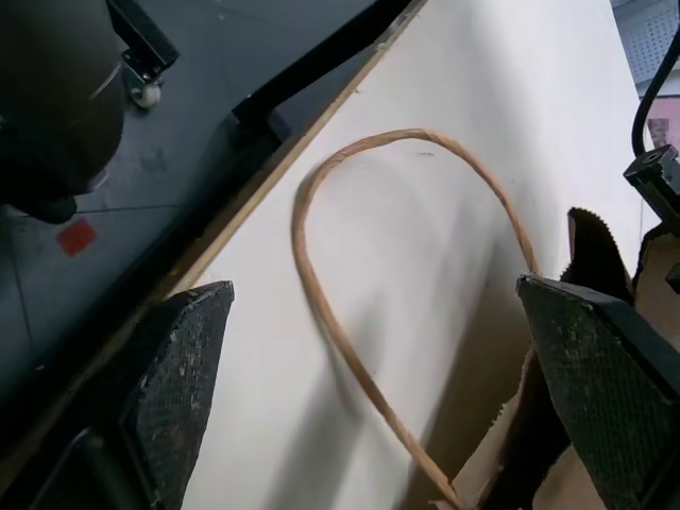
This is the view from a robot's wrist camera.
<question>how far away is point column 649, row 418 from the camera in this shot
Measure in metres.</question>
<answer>Its depth is about 0.063 metres.</answer>
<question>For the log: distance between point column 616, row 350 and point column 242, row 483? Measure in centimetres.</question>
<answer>It comes to 8.9 centimetres.</answer>
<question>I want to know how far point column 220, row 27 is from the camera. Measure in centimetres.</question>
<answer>The depth is 89.8 centimetres.</answer>
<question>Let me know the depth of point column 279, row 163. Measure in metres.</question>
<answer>Roughly 0.133 metres from the viewpoint.</answer>
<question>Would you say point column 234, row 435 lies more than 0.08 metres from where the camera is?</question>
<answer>yes</answer>
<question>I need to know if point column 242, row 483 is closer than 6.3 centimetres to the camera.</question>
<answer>no</answer>
